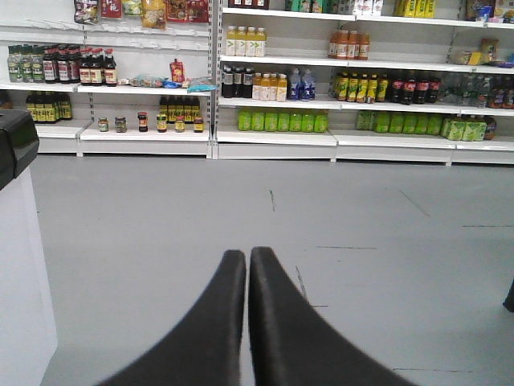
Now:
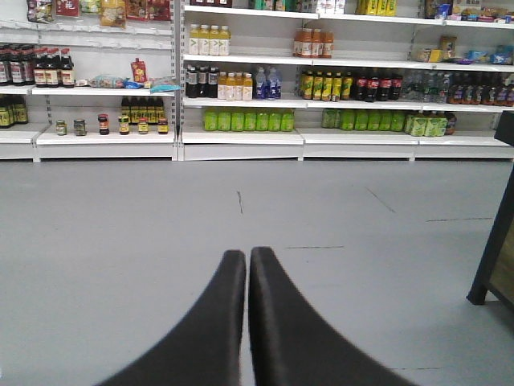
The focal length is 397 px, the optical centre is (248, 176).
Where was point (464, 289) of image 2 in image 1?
[500, 296]
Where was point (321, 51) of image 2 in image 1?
[357, 52]
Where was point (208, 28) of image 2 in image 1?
[245, 30]
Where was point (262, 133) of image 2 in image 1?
[295, 134]
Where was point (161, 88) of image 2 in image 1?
[198, 88]
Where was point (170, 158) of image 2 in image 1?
[205, 156]
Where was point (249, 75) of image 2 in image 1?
[284, 76]
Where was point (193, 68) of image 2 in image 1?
[229, 69]
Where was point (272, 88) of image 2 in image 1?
[306, 89]
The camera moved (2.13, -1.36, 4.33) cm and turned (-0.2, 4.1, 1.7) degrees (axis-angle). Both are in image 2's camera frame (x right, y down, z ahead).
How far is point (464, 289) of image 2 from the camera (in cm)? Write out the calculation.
In image 1: (500, 296)
Lens distortion: small
With the camera's turn undone = (500, 296) rotated by (0.2, -4.1, -1.7) degrees = (465, 283)
Parallax in y = 283 - 289 = -6 px, too small to triangulate
Estimated depth ≈ 162.7 cm
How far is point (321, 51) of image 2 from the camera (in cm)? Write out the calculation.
In image 1: (357, 52)
Lens distortion: small
With the camera's turn undone = (357, 52) rotated by (0.2, -4.1, -1.7) degrees = (323, 50)
Parallax in x = 323 - 321 = 2 px, too small to triangulate
Estimated depth ≈ 286.5 cm
